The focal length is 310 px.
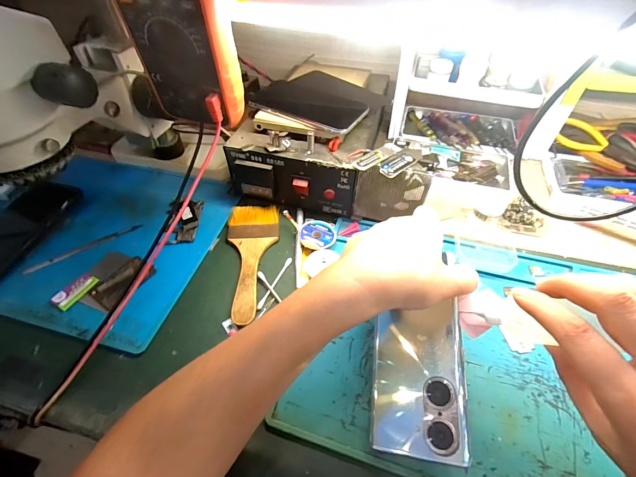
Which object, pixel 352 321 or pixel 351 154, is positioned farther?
pixel 351 154

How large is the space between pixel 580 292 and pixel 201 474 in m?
0.250

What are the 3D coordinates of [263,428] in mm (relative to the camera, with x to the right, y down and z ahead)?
(-44, 154, 257)

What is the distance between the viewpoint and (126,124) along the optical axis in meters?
0.358

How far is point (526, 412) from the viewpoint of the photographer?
262 mm

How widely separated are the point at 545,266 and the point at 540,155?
0.221 m

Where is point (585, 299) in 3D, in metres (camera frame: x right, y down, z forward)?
(0.155, 0.035, 0.182)

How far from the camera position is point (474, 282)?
24.3 centimetres

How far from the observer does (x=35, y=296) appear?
325 millimetres

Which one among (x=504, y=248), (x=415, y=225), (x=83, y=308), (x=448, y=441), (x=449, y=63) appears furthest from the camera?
(x=449, y=63)

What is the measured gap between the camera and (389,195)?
1.206 feet

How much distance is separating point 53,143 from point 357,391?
13.37 inches

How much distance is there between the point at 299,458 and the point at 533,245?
0.342m

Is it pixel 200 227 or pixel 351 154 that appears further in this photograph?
pixel 200 227

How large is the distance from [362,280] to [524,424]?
0.199m

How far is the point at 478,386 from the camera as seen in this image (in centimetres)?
27.5

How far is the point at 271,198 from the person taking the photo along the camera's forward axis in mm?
399

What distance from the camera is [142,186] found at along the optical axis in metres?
0.459

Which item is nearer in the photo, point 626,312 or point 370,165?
point 626,312

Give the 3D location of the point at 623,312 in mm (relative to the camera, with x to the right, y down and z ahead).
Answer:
(160, 39, 165)

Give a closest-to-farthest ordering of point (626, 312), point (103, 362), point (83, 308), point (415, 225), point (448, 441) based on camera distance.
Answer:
point (626, 312)
point (448, 441)
point (415, 225)
point (103, 362)
point (83, 308)

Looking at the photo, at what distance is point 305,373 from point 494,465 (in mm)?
159

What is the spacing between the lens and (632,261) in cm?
36.3
